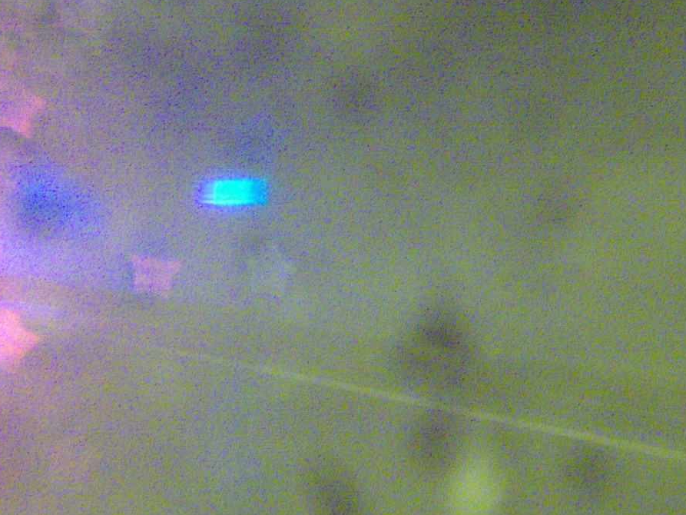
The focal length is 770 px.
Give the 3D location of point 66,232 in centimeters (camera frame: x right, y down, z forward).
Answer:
(-405, -35, 1107)

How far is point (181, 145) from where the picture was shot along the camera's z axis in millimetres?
9504

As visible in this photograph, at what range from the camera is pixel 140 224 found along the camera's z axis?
999 cm

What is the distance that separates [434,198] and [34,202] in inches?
287

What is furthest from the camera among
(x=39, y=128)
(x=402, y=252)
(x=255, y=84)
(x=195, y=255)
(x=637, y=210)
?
(x=39, y=128)

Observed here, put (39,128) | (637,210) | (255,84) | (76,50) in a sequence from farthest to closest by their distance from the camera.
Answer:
(39,128), (76,50), (255,84), (637,210)

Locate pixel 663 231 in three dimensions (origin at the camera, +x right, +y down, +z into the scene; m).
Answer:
(2.41, -0.20, 5.90)

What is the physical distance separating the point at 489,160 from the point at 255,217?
9.76 feet

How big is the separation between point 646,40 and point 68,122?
324 inches

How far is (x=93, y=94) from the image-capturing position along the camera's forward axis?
10.5 meters

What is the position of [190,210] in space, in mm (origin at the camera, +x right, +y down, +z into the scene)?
(-1893, -559, 9373)

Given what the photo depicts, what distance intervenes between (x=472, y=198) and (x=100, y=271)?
18.6 ft

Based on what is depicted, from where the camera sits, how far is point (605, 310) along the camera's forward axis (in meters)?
6.13

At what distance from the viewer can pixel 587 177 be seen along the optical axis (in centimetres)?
632

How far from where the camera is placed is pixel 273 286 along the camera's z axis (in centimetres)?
843

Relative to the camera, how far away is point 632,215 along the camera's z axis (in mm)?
6096

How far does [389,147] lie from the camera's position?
7.51 m

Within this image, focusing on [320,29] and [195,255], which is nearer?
[320,29]

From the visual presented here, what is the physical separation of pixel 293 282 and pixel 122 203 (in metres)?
3.48

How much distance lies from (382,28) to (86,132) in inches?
209

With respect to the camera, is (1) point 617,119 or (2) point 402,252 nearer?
(1) point 617,119

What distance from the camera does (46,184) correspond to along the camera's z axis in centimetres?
1152

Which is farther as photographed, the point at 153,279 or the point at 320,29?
the point at 153,279
